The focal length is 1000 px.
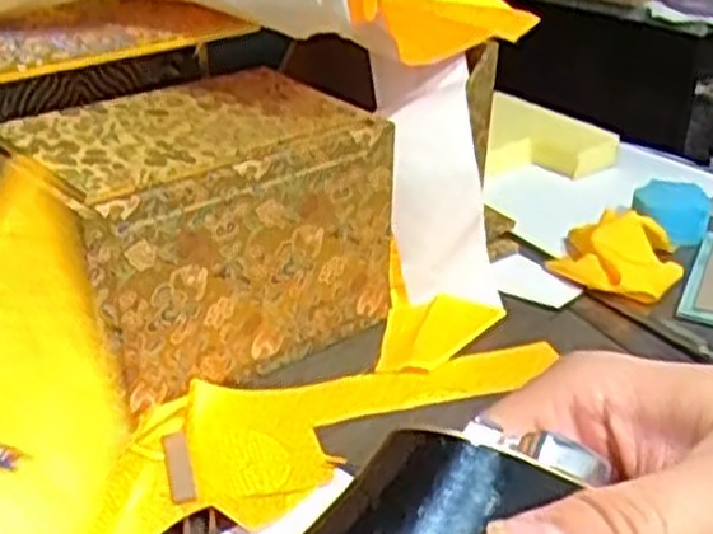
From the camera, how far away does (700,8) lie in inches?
55.42

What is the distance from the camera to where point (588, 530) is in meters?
0.184

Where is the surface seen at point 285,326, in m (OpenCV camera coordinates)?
(-0.050, 0.042, 0.705)

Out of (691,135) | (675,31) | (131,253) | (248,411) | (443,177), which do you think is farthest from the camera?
(691,135)

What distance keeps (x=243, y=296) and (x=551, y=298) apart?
309mm

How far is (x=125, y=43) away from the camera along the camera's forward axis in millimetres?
674

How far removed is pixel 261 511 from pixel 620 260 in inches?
15.46

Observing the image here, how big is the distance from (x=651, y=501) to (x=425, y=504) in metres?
0.043

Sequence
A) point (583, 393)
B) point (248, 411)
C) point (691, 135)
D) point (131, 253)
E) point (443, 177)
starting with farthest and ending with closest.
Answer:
1. point (691, 135)
2. point (443, 177)
3. point (248, 411)
4. point (131, 253)
5. point (583, 393)

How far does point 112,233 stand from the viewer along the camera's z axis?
578 mm

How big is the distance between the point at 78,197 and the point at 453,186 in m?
0.297

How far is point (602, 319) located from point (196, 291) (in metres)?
0.333

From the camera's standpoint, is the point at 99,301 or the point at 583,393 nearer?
the point at 583,393

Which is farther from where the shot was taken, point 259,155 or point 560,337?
point 560,337

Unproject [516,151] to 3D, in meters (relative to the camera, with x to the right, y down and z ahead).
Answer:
(0.171, -0.123, 1.067)

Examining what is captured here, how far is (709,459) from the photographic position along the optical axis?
20.1cm

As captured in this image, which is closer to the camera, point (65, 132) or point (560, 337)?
point (65, 132)

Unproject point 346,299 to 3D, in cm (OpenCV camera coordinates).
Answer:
(-0.7, 2.4, 73.8)

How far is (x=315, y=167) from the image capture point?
26.01 inches

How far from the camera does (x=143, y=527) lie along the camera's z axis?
571mm

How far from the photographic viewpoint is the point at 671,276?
82.1 centimetres

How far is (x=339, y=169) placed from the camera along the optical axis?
0.678 metres

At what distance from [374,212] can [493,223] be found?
158mm
